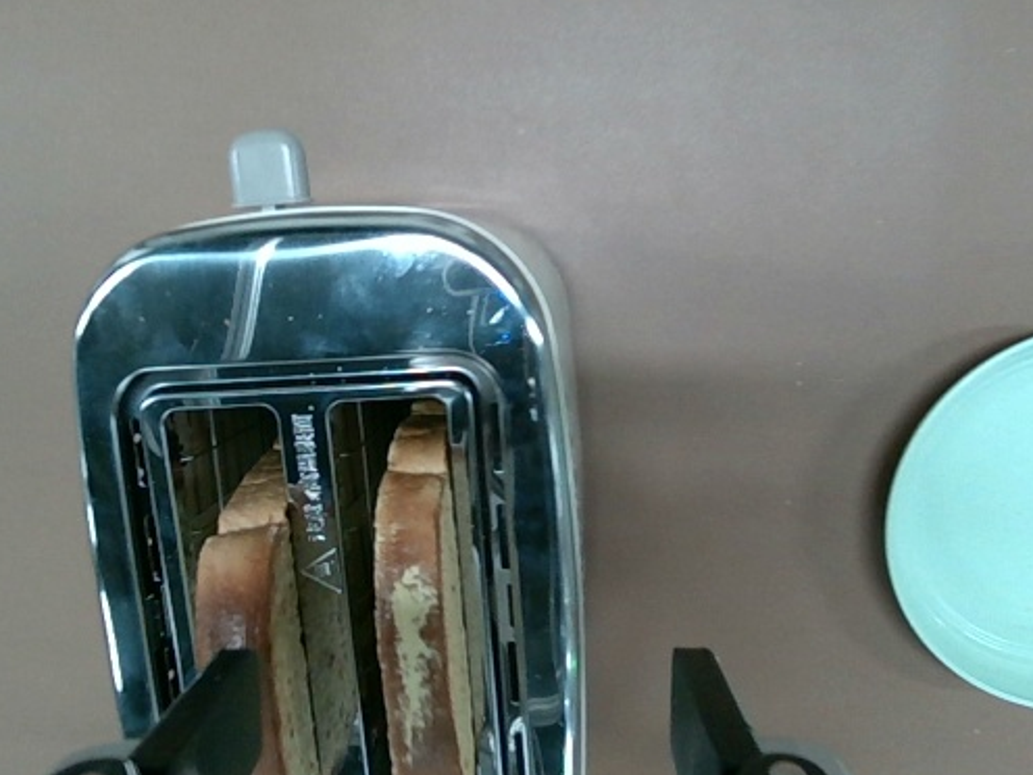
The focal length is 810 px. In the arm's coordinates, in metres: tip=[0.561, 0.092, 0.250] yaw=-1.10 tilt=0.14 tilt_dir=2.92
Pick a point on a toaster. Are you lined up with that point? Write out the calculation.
Toaster: at (328, 530)
Going straight down, the gripper lands at: (505, 525)
Gap right in the image ≈ -0.055 m
Gap up in the image ≈ -0.001 m
Image right, in the arm's axes = (cos(yaw), sin(yaw)) = (cos(-1.10), sin(-1.10)) = (0.454, -0.891)
Image up, in the arm's axes = (-sin(yaw), cos(yaw)) = (0.891, 0.454)
Move = gap right × image right + gap up × image up = -0.055 × (0.454, -0.891) + (-0.001) × (0.891, 0.454) = (-0.026, 0.049) m
Target = tip + move = (0.561, 0.092) + (-0.026, 0.049) = (0.535, 0.141) m
Distance to move = √((-0.026)² + 0.049²) = 0.055 m
Lined up (within 0.02 m)? 0.055 ≥ 0.02, so no
